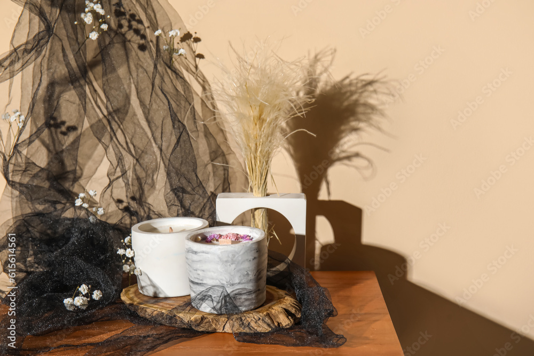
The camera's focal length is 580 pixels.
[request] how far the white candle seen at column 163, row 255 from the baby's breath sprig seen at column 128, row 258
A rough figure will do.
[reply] Approximately 102mm.
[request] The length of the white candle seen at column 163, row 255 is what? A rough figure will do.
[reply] Roughly 88mm.
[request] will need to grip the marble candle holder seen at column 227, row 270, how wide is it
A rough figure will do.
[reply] Something like 86mm.
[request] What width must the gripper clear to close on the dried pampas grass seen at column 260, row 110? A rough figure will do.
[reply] Somewhere near 103mm.
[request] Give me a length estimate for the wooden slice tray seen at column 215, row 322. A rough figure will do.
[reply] Around 188mm, longest side.
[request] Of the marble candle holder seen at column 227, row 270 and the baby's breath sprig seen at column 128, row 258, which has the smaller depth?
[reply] The marble candle holder is closer to the camera.
